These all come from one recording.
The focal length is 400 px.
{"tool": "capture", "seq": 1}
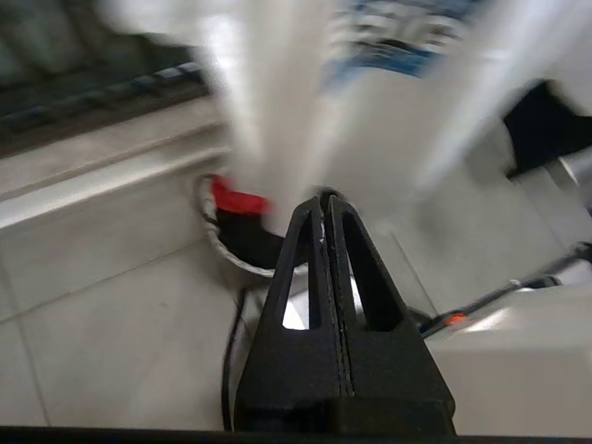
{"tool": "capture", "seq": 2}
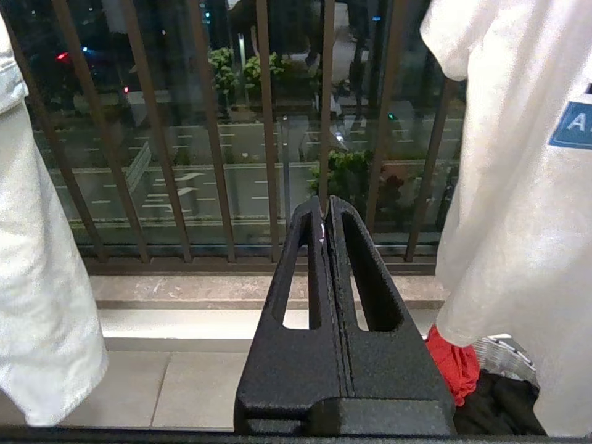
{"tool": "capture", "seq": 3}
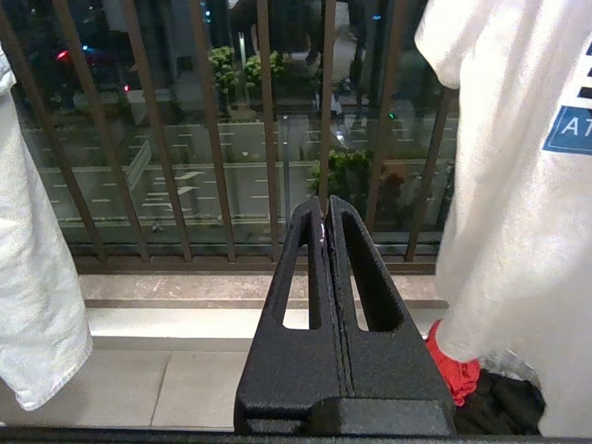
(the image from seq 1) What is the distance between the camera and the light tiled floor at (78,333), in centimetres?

Maybe 113.8 cm.

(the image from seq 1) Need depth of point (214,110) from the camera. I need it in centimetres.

115.4 cm from the camera.

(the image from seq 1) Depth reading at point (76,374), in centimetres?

Roughly 110.6 cm.

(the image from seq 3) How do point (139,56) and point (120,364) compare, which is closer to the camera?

Should be point (139,56).

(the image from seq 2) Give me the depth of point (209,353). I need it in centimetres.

The camera is 124.0 cm from point (209,353).

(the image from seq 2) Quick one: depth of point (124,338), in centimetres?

Close to 121.2 cm.

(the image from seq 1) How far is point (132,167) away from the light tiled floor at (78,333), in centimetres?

Around 50.8 cm, point to point.

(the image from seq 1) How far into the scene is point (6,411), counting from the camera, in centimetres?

I'd estimate 104.3 cm.

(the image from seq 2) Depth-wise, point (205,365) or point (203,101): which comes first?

Looks like point (203,101).

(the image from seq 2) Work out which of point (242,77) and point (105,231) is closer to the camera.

Point (242,77) is the nearer one.

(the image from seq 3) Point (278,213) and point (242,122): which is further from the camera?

Point (278,213) is the more distant one.

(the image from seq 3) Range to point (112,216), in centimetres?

Approximately 107.9 cm.

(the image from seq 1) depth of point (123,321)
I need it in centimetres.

It's 117.4 cm away.

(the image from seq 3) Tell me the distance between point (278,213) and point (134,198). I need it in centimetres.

It comes to 37.8 cm.

